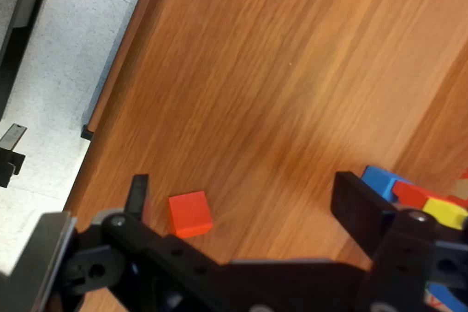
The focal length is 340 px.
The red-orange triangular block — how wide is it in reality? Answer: Roughly 1.2 inches.
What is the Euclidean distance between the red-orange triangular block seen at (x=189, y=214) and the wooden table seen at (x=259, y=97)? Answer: ~4.0 inches
